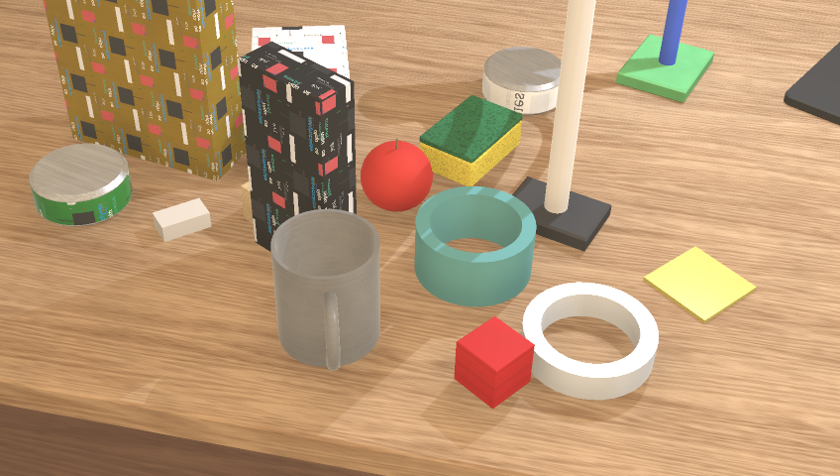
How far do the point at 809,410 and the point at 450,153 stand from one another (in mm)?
382

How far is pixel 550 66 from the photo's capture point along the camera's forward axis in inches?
43.93

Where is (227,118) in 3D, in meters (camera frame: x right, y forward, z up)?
(-0.175, 0.997, 0.109)

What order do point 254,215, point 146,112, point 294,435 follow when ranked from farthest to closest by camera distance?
point 146,112
point 254,215
point 294,435

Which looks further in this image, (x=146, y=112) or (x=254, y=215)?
(x=146, y=112)

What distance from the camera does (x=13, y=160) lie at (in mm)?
1032

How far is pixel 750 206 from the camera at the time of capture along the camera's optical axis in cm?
100.2

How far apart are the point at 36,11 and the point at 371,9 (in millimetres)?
383

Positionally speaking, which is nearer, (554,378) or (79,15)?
(554,378)

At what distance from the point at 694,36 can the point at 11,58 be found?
0.753m

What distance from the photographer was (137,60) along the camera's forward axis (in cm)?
96.3

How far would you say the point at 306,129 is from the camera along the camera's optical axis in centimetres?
81.6

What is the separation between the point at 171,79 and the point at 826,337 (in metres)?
0.589

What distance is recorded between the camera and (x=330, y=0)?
1.288m

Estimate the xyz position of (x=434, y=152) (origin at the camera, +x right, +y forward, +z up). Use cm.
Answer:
(1.3, 101.4, 7.9)

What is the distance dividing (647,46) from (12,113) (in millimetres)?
666

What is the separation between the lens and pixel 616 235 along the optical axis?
0.966m

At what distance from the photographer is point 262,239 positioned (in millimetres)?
936

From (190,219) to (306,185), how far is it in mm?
147

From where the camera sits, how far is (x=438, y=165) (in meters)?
1.020

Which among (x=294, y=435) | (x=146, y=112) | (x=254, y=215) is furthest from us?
(x=146, y=112)

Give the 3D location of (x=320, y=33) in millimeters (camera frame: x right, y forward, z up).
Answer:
(-101, 1115, 208)
